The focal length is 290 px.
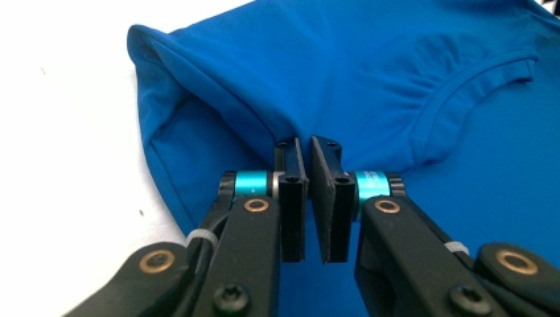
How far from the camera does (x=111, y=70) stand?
14.3 centimetres

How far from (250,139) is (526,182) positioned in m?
0.15

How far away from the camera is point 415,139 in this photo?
144 mm

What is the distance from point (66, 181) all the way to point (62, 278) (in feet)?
0.12

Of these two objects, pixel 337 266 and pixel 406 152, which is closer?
pixel 337 266

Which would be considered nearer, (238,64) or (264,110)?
(264,110)

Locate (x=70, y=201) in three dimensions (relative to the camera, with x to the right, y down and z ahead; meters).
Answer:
(-0.082, 0.017, 0.111)

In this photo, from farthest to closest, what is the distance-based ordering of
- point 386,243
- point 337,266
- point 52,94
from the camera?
1. point 52,94
2. point 337,266
3. point 386,243

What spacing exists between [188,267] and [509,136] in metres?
0.20

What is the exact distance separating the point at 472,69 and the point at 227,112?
169 millimetres

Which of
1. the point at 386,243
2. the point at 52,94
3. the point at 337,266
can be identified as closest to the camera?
the point at 386,243

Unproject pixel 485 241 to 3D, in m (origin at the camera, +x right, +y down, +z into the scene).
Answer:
(0.091, 0.037, 0.127)

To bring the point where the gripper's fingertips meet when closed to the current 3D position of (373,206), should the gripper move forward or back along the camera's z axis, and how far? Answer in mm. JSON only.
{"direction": "back", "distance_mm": 41}

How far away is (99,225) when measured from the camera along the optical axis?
0.11 metres

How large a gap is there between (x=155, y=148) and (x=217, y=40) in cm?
7.1

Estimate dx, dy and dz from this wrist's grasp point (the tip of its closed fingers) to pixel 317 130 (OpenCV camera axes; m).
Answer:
(0.008, -0.021, 0.025)

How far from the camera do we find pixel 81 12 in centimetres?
15.8

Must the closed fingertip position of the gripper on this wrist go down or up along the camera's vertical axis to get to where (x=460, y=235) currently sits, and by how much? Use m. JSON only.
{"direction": "down", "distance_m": 0.027}

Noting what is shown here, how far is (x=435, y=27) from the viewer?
0.20m

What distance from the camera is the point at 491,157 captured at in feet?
0.53

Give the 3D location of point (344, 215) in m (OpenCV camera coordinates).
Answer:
(0.018, 0.016, 0.081)

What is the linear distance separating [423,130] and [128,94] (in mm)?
149

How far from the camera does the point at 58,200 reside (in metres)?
0.11

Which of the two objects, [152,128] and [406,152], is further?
[406,152]

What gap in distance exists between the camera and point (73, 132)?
0.12 m

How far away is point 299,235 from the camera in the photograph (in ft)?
0.28

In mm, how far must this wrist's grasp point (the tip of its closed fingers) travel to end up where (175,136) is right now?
55
